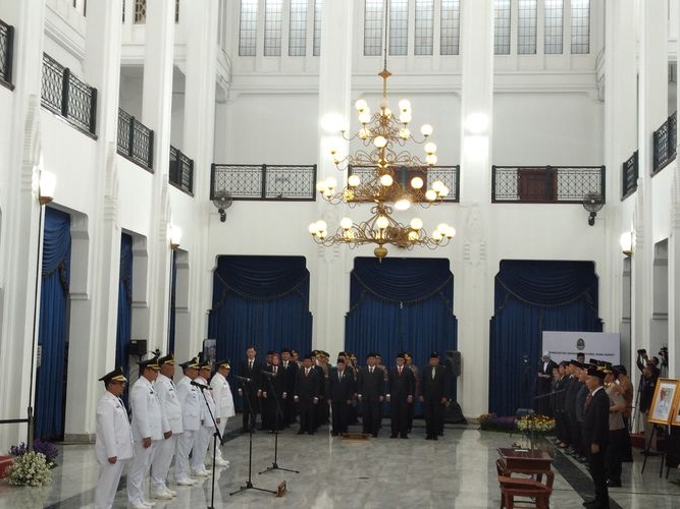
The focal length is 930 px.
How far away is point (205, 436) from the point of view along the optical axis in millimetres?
12188

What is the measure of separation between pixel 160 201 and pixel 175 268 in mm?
2780

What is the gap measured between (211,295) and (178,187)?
3.18 meters

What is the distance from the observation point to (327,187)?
15.4 m

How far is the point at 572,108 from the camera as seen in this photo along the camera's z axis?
24.2m

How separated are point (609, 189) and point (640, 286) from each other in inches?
150

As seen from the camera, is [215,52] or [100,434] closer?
[100,434]

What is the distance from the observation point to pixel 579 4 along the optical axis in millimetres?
24387

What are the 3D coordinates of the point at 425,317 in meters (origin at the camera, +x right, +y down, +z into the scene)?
(1.97, 1.45, 21.39)

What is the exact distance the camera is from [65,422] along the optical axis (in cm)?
1487

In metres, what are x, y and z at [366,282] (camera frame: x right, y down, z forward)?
(0.61, 0.65, 21.44)

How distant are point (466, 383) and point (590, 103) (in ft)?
28.4

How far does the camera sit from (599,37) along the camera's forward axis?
2392 cm

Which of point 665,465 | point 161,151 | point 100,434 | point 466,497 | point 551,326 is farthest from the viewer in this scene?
point 551,326

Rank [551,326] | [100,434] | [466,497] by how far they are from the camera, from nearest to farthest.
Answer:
[100,434]
[466,497]
[551,326]

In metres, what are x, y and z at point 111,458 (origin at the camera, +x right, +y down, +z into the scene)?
(-2.21, 1.98, 8.97)

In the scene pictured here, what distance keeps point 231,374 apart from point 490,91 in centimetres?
883

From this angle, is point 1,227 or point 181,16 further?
point 181,16

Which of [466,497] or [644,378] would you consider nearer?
[466,497]

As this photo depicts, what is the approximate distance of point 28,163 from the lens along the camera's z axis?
1212 cm

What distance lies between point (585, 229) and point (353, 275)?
531 centimetres

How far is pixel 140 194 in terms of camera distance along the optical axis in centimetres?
1697

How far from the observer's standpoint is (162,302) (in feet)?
58.8
